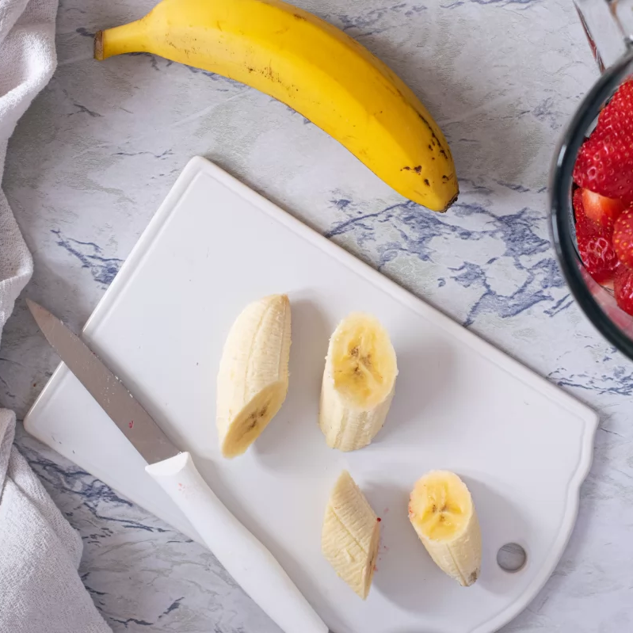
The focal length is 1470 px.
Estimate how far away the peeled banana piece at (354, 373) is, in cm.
71.0
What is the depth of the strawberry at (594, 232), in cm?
64.2
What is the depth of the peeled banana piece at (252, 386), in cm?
71.4
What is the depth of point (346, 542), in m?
0.722
